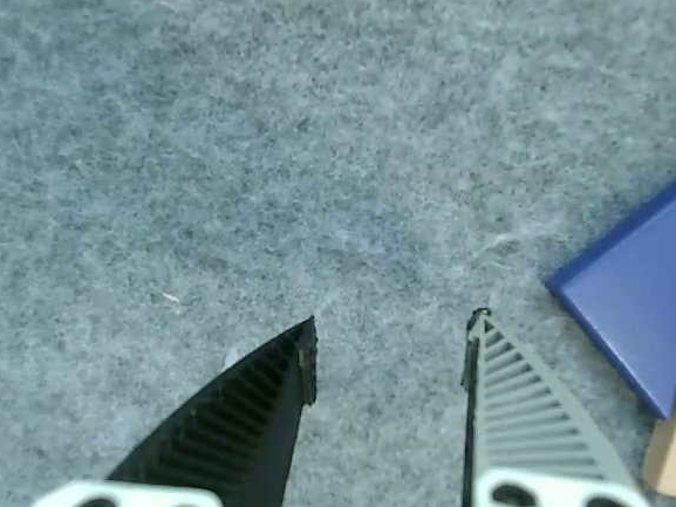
the spot at (13,367) or the spot at (327,8) nearer to camera
spot at (327,8)
Please report the distance between the lens and the spot at (140,16). Report lengths in m.
0.133
In this image, which is closer: the spot at (504,105) or the spot at (509,417)?
spot at (509,417)
Range to the spot at (375,0)? Report lengths in m.
0.130
